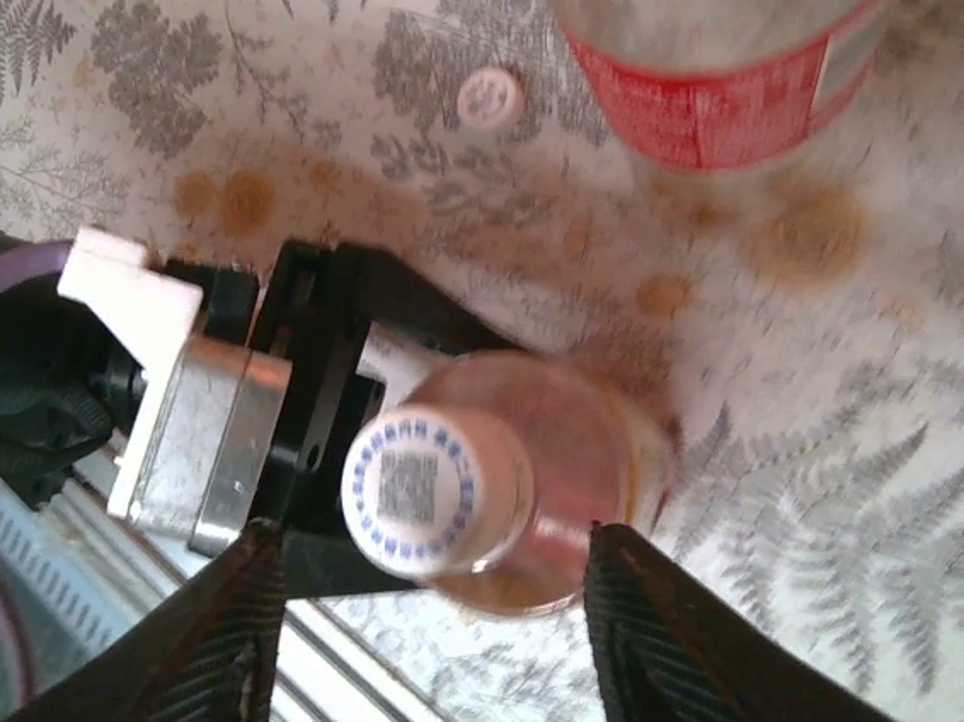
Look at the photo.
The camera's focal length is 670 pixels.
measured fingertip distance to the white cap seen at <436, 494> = 0.020 m
